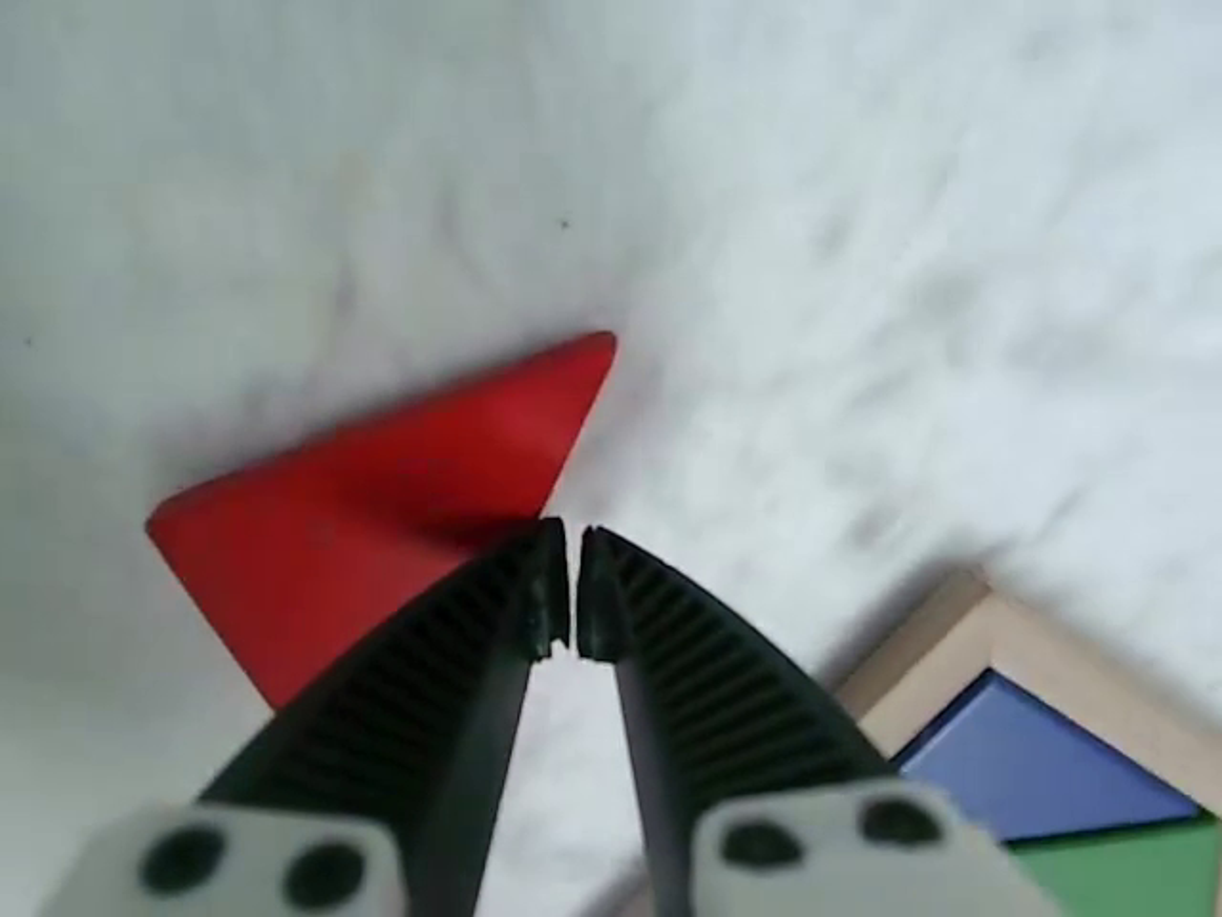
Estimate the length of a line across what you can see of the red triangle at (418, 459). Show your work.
Actual size ≈ 7.7 cm
Endpoints: (205, 616), (584, 337)
Apparent size = √((584 − 205)² + (616 − 337)²) = 471 px
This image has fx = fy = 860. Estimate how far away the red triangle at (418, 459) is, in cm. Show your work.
Distance from the camera = focal length × actual size ÷ apparent size = 860 × 7.7 ÷ 471 = 14.1 cm
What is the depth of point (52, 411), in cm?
13.2
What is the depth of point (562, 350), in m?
0.129
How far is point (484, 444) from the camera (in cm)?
13.3
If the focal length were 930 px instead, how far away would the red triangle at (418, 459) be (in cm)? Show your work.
Distance from the camera = focal length × actual size ÷ apparent size = 930 × 7.7 ÷ 471 = 15.2 cm
